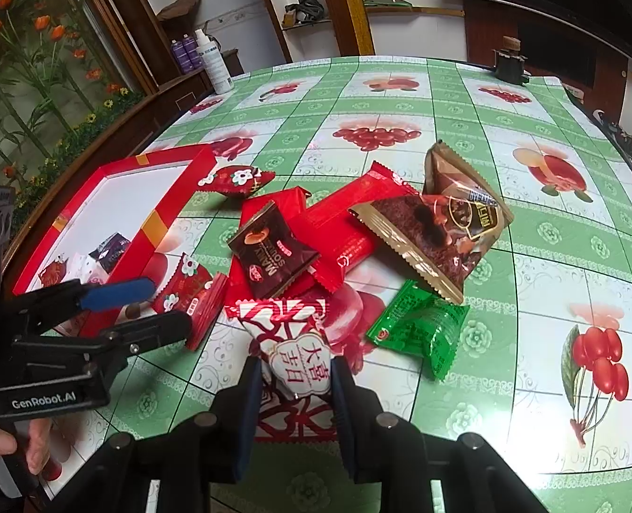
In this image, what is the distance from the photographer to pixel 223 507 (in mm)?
109

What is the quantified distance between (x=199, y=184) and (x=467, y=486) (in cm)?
26.3

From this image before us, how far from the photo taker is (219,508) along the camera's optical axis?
10.8 centimetres

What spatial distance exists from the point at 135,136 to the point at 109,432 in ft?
4.294

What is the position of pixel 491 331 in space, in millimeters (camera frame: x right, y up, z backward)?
(105, -40, -144)

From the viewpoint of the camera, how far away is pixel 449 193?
0.536 ft

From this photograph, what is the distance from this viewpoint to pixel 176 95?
3.825 feet

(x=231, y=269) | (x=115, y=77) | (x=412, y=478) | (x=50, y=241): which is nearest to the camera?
(x=412, y=478)

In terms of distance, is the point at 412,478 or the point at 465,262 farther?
the point at 465,262

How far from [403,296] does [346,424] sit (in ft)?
0.339

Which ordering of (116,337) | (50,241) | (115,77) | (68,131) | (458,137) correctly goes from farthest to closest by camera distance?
(115,77) > (68,131) > (50,241) > (458,137) > (116,337)

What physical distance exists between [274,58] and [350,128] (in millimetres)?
1511

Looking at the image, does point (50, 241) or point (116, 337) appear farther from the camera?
point (50, 241)

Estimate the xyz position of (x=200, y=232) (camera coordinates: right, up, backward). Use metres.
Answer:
(-0.106, 0.024, -0.253)

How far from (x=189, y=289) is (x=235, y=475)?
0.152 m

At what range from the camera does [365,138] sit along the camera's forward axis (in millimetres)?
293

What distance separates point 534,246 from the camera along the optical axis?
170 mm

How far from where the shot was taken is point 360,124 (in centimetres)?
31.5

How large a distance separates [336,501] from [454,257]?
0.490 feet

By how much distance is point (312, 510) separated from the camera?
10.4 centimetres

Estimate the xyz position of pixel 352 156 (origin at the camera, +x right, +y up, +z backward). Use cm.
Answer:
(3.7, 9.8, -27.2)

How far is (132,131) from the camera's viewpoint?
1024 millimetres

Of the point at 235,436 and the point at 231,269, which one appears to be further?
the point at 231,269
